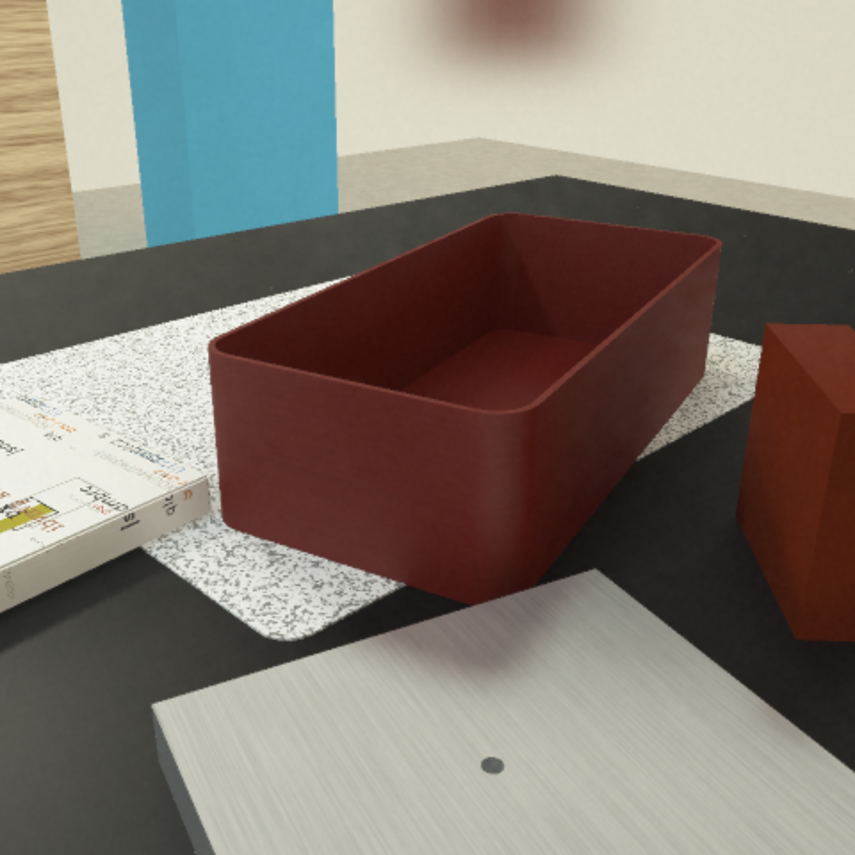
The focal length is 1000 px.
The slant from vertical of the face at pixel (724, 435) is 90 degrees.
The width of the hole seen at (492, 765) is 0.005 m.
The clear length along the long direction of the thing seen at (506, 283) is 0.242 m.
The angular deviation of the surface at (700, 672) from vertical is 90 degrees.
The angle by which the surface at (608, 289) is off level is 90 degrees.
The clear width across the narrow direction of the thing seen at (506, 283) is 0.115 m.
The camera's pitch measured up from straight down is 66 degrees.
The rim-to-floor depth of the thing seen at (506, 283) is 0.063 m.
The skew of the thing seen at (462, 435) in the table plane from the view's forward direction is 28 degrees.
